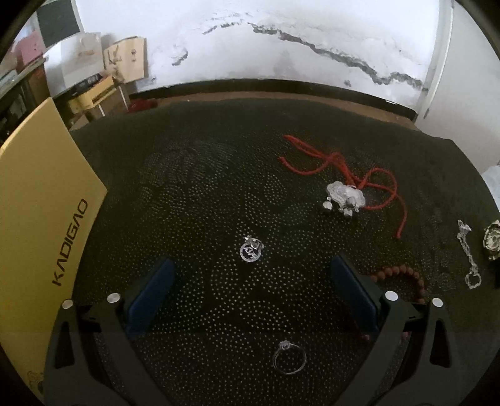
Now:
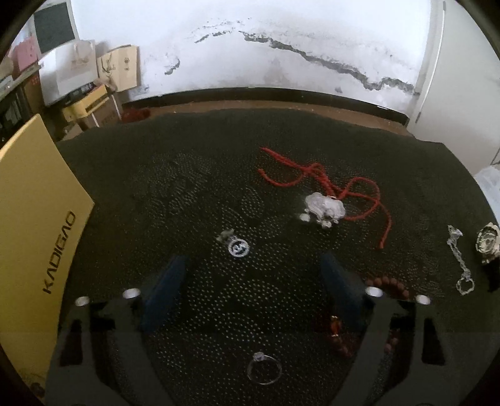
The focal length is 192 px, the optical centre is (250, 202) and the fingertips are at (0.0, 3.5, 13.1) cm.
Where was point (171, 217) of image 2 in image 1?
[192, 204]
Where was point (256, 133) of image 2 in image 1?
[273, 122]
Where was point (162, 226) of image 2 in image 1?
[182, 213]
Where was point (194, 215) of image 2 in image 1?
[216, 202]
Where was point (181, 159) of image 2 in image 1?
[198, 146]
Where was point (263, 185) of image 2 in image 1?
[285, 173]
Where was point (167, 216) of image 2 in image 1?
[187, 203]
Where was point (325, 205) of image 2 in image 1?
[346, 194]
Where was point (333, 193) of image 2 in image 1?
[353, 183]
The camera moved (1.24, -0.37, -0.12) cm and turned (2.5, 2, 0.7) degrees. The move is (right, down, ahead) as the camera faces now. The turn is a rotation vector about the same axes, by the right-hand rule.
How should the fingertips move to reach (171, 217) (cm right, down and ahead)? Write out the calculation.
Same point in image 1: (192, 204)
Lens distortion: too large to triangulate
Depth by eye ≈ 14.1 cm
Right of the camera ≈ -6.1 cm
Down from the camera ≈ 1.2 cm
From the fingertips = (right, down, depth) - fingertips = (-6.1, 1.2, 14.1) - (0.0, 3.5, 13.1) = (-6.1, -2.3, 1.0) cm
Between the fingers? no
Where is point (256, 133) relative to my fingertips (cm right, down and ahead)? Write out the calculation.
Same point in image 1: (273, 122)
Lens distortion: too large to triangulate
Depth by eye ≈ 20.9 cm
Right of the camera ≈ 0.7 cm
Down from the camera ≈ -7.8 cm
From the fingertips = (right, down, depth) - fingertips = (0.7, -7.8, 20.9) - (0.0, 3.5, 13.1) = (0.7, -11.3, 7.8) cm
Between the fingers? no
